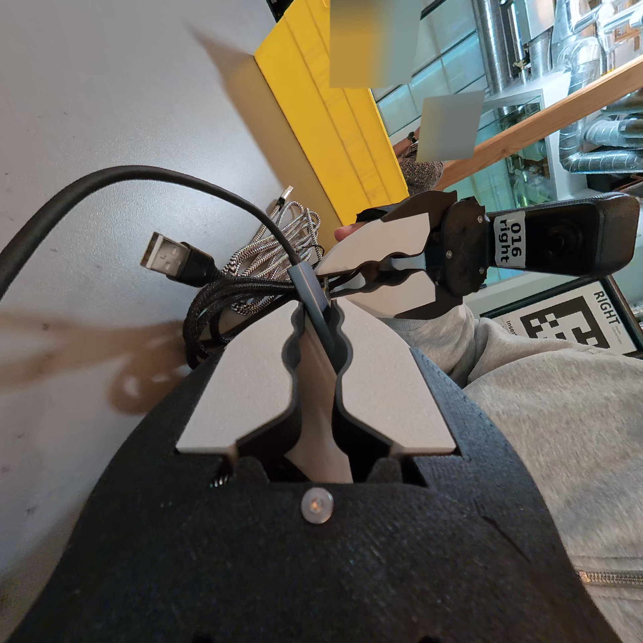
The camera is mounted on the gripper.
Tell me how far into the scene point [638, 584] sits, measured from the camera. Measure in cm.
18.3 cm

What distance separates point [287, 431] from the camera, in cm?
7.1 cm

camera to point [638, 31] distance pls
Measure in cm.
254.5 cm

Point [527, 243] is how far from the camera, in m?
0.185 m

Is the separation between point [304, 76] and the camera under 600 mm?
yes

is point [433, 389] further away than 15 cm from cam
no

